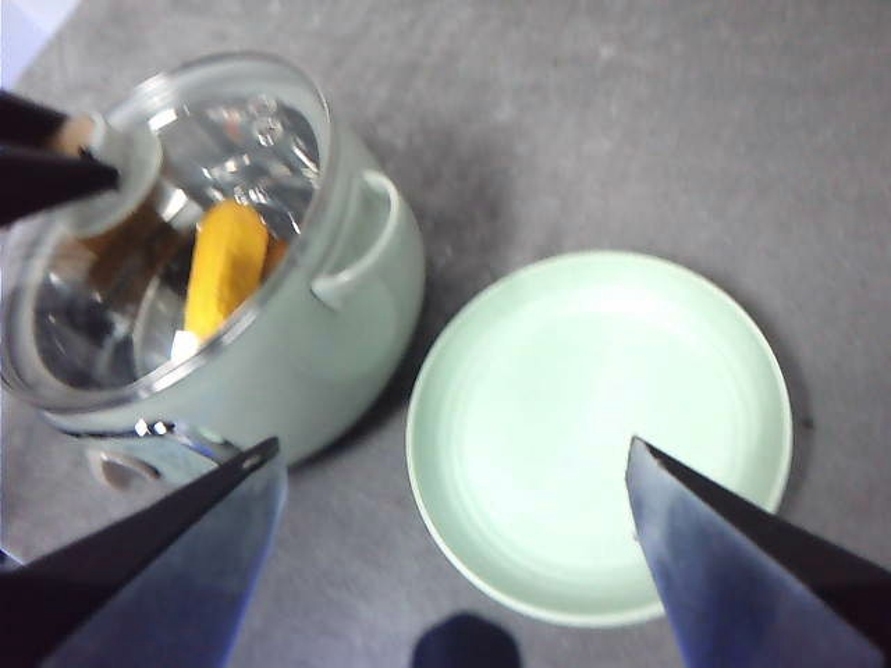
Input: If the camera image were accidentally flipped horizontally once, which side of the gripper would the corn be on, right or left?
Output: Right.
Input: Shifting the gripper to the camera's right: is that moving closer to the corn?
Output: No.
